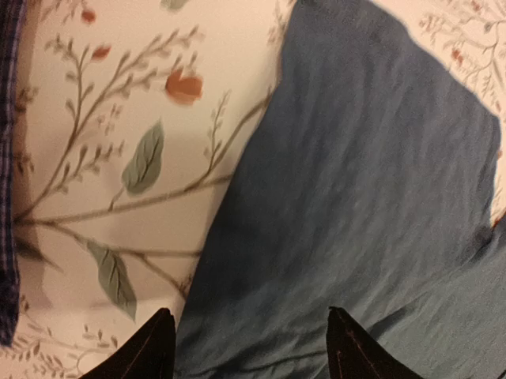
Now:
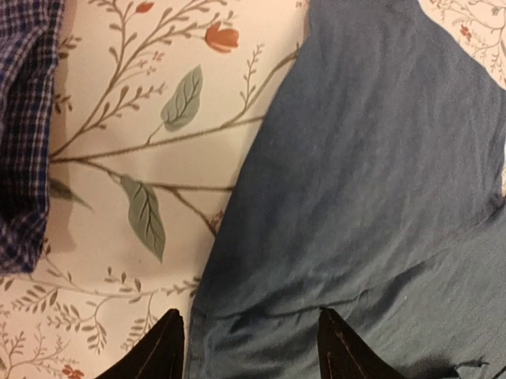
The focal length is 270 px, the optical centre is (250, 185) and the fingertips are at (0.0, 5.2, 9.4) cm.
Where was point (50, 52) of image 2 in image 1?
[4, 113]
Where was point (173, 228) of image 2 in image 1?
[143, 292]
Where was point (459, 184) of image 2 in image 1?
[445, 224]
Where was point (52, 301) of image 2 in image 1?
[36, 352]
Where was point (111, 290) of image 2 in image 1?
[89, 344]
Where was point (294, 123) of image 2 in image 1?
[264, 181]
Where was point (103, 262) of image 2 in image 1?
[80, 320]
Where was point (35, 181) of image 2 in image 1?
[3, 254]
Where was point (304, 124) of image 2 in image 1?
[275, 182]
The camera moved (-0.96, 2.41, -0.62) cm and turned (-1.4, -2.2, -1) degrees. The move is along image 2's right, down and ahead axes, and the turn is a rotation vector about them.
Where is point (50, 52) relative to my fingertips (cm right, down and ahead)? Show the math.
Match in image 1: (4, 113)
Lens distortion: too large to triangulate
Depth ≈ 8.4 cm
Right of the camera ≈ -8.6 cm
Down from the camera ≈ -5.8 cm
Offset = (right, down, depth) − fingertips = (-8.6, -5.8, 8.4) − (0.0, 5.2, 9.4) = (-8.6, -11.0, -1.0) cm
If I closed now, would that point be between the fingertips? no
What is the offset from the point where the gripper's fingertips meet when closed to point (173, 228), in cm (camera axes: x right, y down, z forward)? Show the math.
Match in image 1: (143, 292)
Lens distortion: too large to triangulate
Depth ≈ 11.4 cm
Right of the camera ≈ -3.4 cm
Down from the camera ≈ 1.9 cm
Offset = (right, down, depth) − fingertips = (-3.4, 1.9, 11.4) − (0.0, 5.2, 9.4) = (-3.4, -3.3, 2.0) cm
If I closed now, would that point be between the fingertips? no
